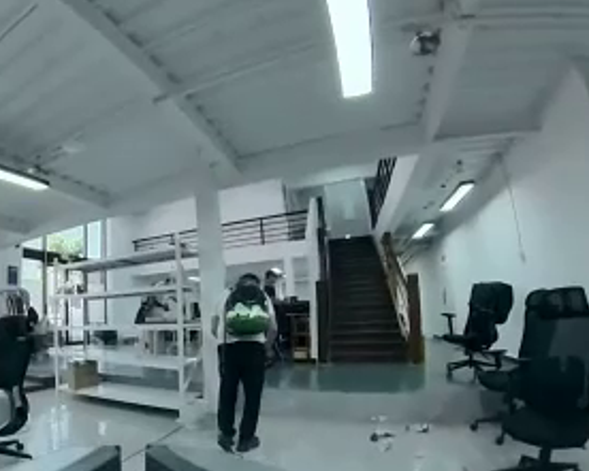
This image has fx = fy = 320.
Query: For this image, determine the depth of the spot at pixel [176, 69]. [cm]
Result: 216.3 cm
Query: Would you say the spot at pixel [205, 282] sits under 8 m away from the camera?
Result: yes
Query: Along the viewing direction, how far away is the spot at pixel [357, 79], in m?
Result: 2.122 m
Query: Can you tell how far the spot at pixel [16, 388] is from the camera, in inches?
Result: 56.3 in
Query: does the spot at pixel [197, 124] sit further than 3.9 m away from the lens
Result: no
